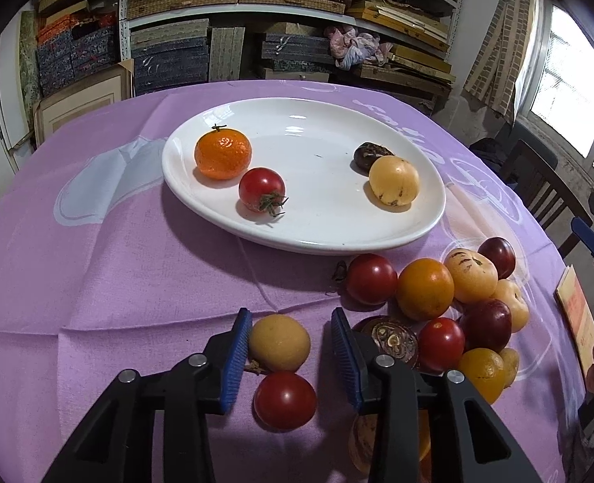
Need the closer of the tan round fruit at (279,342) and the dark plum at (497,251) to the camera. tan round fruit
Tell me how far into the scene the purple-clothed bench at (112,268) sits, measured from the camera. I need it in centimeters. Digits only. 13.4
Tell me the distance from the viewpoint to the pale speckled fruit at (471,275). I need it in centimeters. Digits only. 13.2
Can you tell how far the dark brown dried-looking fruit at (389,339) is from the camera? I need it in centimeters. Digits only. 10.6
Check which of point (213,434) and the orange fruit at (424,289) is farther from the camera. orange fruit at (424,289)
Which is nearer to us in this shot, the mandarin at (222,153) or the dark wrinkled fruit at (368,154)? mandarin
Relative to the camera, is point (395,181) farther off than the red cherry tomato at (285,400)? Yep.
